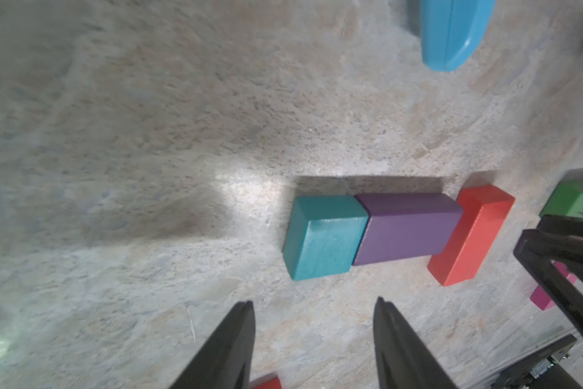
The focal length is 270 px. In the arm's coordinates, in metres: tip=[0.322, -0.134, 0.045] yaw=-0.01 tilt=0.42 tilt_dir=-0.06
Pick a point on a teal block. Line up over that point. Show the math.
Teal block: pixel (327, 223)
Where the gripper would land: (298, 269)
Offset right in the image ≈ 0.013 m
Offset up in the image ≈ 0.018 m
Image right, in the arm's axes = (cos(yaw), sin(yaw)) = (cos(-0.01), sin(-0.01)) = (1.000, -0.010)
Image up, in the arm's axes = (-sin(yaw), cos(yaw)) = (0.010, 1.000)
Move = offset right × image right + offset up × image up = 0.013 × (1.000, -0.010) + 0.018 × (0.010, 1.000) = (0.013, 0.018) m
Target = tip + move = (0.322, -0.134) + (0.013, 0.018) = (0.335, -0.116) m
Length of the move = √(0.013² + 0.018²) = 0.022 m
Lined up to begin with (within 0.02 m)? 0.022 ≥ 0.02, so no
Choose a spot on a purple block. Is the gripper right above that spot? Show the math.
Purple block: pixel (414, 220)
Where the gripper would land: (298, 269)
Offset right in the image ≈ 0.056 m
Offset up in the image ≈ 0.006 m
Image right, in the arm's axes = (cos(yaw), sin(yaw)) = (cos(-0.01), sin(-0.01)) = (1.000, -0.010)
Image up, in the arm's axes = (-sin(yaw), cos(yaw)) = (0.010, 1.000)
Move = offset right × image right + offset up × image up = 0.056 × (1.000, -0.010) + 0.006 × (0.010, 1.000) = (0.056, 0.005) m
Target = tip + move = (0.322, -0.134) + (0.056, 0.005) = (0.378, -0.129) m
Length of the move = √(0.056² + 0.005²) = 0.056 m
Lined up (within 0.02 m)? 0.056 ≥ 0.02, so no
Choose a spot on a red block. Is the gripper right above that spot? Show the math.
Red block: pixel (487, 203)
Where the gripper would land: (298, 269)
Offset right in the image ≈ 0.106 m
Offset up in the image ≈ 0.000 m
Image right, in the arm's axes = (cos(yaw), sin(yaw)) = (cos(-0.01), sin(-0.01)) = (1.000, -0.010)
Image up, in the arm's axes = (-sin(yaw), cos(yaw)) = (0.010, 1.000)
Move = offset right × image right + offset up × image up = 0.106 × (1.000, -0.010) + 0.000 × (0.010, 1.000) = (0.106, -0.001) m
Target = tip + move = (0.322, -0.134) + (0.106, -0.001) = (0.428, -0.135) m
Length of the move = √(0.106² + (-0.001)²) = 0.106 m
Lined up (within 0.02 m)? 0.106 ≥ 0.02, so no
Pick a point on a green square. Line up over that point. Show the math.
Green square: pixel (573, 197)
Where the gripper would land: (298, 269)
Offset right in the image ≈ 0.205 m
Offset up in the image ≈ -0.026 m, ignoring height (the point only appears above the landing spot because of the viewpoint)
Image right, in the arm's axes = (cos(yaw), sin(yaw)) = (cos(-0.01), sin(-0.01)) = (1.000, -0.010)
Image up, in the arm's axes = (-sin(yaw), cos(yaw)) = (0.010, 1.000)
Move = offset right × image right + offset up × image up = 0.205 × (1.000, -0.010) + (-0.026) × (0.010, 1.000) = (0.205, -0.028) m
Target = tip + move = (0.322, -0.134) + (0.205, -0.028) = (0.527, -0.162) m
Length of the move = √(0.205² + (-0.028)²) = 0.207 m
Lined up to begin with (within 0.02 m)? 0.207 ≥ 0.02, so no
